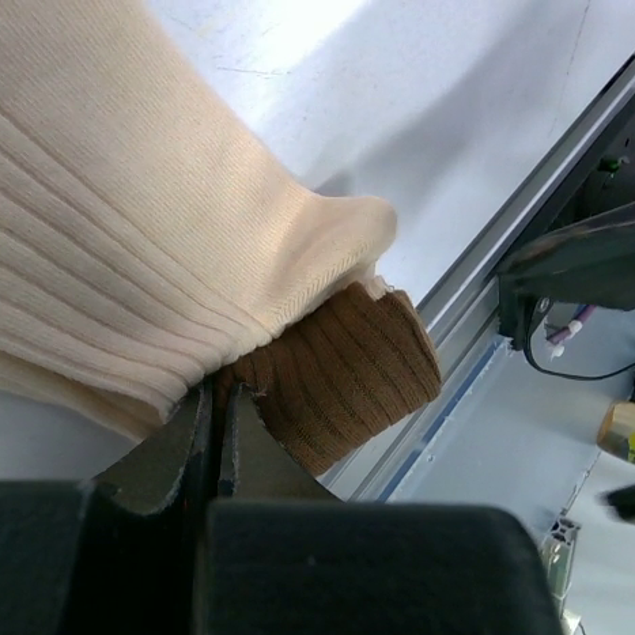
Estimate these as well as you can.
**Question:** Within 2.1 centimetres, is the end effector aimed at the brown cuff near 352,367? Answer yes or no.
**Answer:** no

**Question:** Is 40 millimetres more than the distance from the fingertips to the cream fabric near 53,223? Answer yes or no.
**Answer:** no

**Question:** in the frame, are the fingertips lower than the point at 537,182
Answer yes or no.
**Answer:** Yes.

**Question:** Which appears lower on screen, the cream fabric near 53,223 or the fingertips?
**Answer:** In the picture, the fingertips appear lower than the cream fabric near 53,223.

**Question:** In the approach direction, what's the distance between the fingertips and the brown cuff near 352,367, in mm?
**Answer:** 7 millimetres more.

